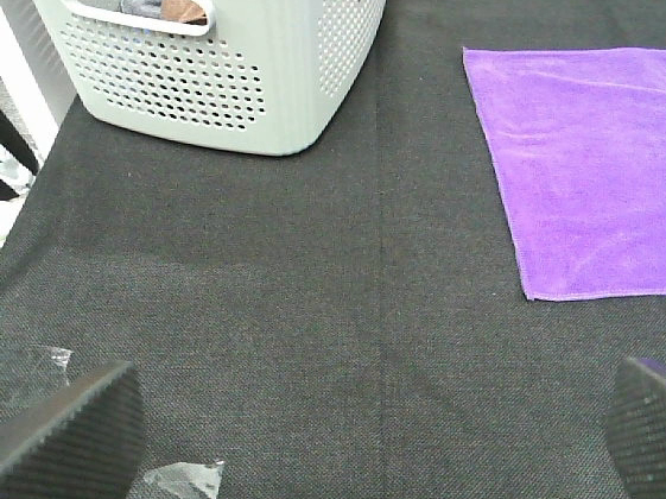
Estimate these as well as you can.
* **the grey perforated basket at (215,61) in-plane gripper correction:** 4.7 inches left; 1.8 inches up
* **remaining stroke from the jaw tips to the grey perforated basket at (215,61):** 14.8 inches
